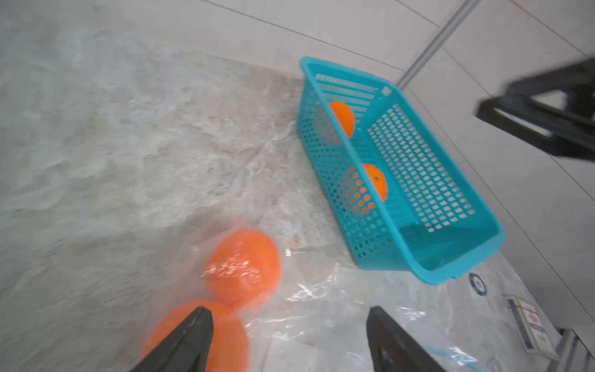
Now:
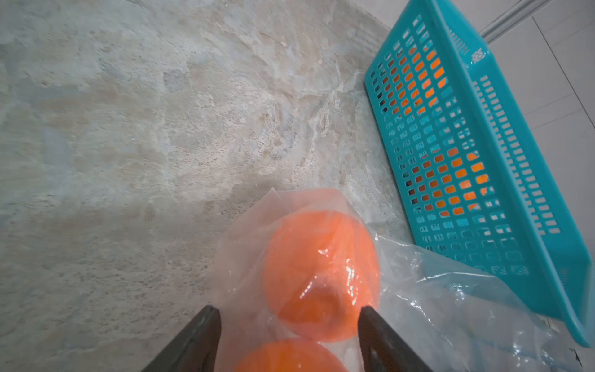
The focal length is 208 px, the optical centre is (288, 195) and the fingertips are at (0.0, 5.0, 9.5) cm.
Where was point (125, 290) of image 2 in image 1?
[118, 279]
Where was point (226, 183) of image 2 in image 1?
[181, 214]
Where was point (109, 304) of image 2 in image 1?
[109, 287]
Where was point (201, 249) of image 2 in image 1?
[164, 255]
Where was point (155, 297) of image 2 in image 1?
[135, 282]
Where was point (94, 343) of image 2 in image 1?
[100, 307]
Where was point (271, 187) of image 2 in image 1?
[214, 214]
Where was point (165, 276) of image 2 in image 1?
[141, 271]
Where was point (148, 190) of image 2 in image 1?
[132, 224]
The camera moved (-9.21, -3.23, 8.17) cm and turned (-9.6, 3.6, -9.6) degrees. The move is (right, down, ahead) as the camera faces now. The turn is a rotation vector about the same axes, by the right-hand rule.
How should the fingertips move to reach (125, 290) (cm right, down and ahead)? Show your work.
Same point in image 1: (118, 279)
Lens distortion: small
With the camera's turn undone = (118, 279) rotated by (9.6, -3.6, 9.6) degrees = (94, 214)
Parallax in y = 214 - 290 = -76 px
Pixels from centre = 214 - 195 = 19 px
Depth = (focal length · move down - pixels from centre · move ahead) / parallax = (208 · (-3.23) - 19 · 8.17) / (-76) = (-671.84 - 155.23) / (-76) = -827.07 / (-76) = 10.9 cm
Right of the camera ≈ -8.6 cm
Down from the camera ≈ 4.6 cm
From the fingertips = (right, down, depth) - fingertips = (-8.6, 4.6, 10.9) - (0.0, 5.0, 9.5) = (-8.6, -0.4, 1.4) cm
Would the fingertips close on that exact spot? no
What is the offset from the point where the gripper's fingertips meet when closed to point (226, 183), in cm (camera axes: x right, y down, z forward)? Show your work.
Same point in image 1: (181, 214)
Lens distortion: small
With the camera's turn undone = (181, 214) rotated by (9.6, -3.6, 9.6) degrees = (164, 159)
Parallax in x = 164 - 226 = -62 px
Pixels from centre = 164 - 288 = -124 px
Depth = (focal length · move right - pixels from centre · move ahead) / parallax = (208 · (-9.21) - (-124) · 8.17) / (-62) = (-1915.68 - (-1013.08)) / (-62) = -902.6 / (-62) = 14.6 cm
Right of the camera = (x - centre x) · depth / focal length = (226 - 288) · 14.6 / 208 = -4.4 cm
Down from the camera = (y - centre y) · depth / focal length = (183 - 195) · 14.6 / 208 = -0.8 cm
From the fingertips = (right, down, depth) - fingertips = (-4.4, -0.8, 14.6) - (0.0, 5.0, 9.5) = (-4.4, -5.8, 5.1) cm
Would the fingertips close on that exact spot? no
